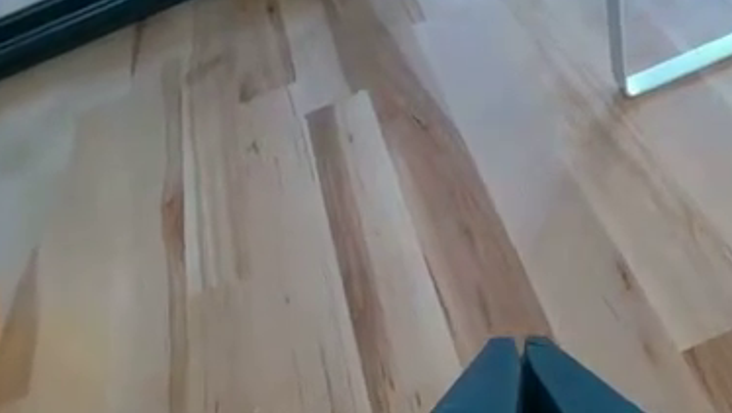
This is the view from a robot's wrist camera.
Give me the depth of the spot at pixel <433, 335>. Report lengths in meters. I'd say 0.292 m.
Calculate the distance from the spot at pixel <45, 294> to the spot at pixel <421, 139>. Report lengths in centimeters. It's about 24.5 cm.
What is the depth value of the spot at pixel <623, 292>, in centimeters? It's about 26.9 cm away.
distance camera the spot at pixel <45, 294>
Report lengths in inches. It's roughly 16.2 in from the lens.
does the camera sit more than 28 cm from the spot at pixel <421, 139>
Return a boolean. True
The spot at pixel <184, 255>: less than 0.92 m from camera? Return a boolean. True
